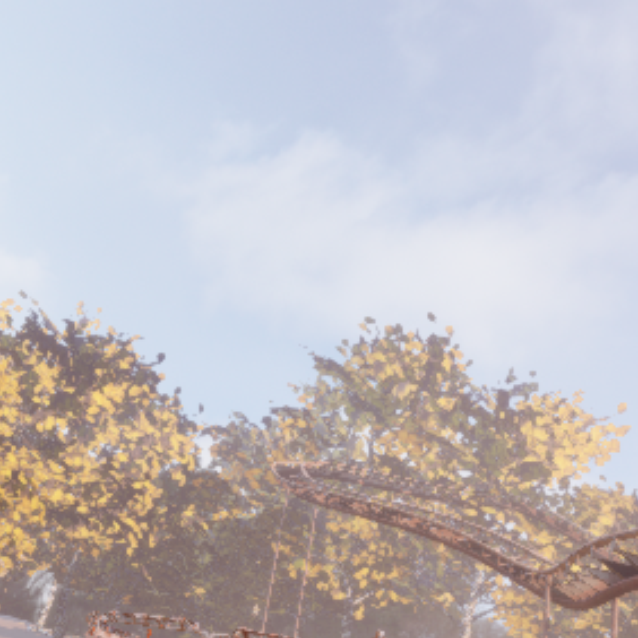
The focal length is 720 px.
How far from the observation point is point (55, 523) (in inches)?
2262

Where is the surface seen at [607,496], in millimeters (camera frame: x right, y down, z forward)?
(24518, 16101, 66413)

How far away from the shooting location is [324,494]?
43.3 meters

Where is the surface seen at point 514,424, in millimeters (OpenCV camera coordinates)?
(16915, 10036, 67757)

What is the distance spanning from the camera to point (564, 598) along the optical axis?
2565cm

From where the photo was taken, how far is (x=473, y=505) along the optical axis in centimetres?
6127

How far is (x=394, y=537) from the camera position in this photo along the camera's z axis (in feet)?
214

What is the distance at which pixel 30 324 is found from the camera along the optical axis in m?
61.1

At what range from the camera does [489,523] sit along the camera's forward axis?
200 feet

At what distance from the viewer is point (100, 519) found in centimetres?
5392

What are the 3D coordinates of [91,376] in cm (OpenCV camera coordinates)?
(-1865, 488, 5707)

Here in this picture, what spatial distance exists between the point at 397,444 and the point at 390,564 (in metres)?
15.4

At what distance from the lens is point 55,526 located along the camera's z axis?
56.3 meters

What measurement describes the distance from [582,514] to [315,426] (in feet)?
88.5
